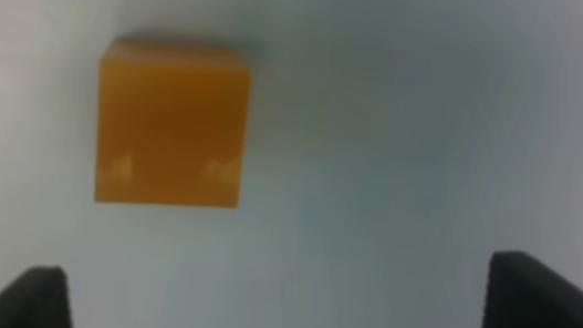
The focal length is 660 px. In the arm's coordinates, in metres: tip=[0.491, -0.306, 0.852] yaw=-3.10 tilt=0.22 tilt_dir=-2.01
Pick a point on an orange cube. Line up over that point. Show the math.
Orange cube: pixel (172, 124)
Going straight down, the gripper lands at: (237, 193)
Offset right in the picture ≈ -0.017 m
Offset up in the picture ≈ 0.020 m
Picture right, in the arm's axes = (cos(yaw), sin(yaw)) = (cos(-3.10), sin(-3.10)) = (-0.999, -0.042)
Picture up, in the arm's axes = (-sin(yaw), cos(yaw)) = (0.042, -0.999)
Move = offset right × picture right + offset up × picture up = -0.017 × (-0.999, -0.042) + 0.020 × (0.042, -0.999) = (0.018, -0.019) m
New position = tip + move = (0.491, -0.306) + (0.018, -0.019) = (0.509, -0.325) m
Distance to move = √(0.018² + (-0.019)²) = 0.026 m
Lined up before the move (within 0.02 m)? 0.026 ≥ 0.02, so no
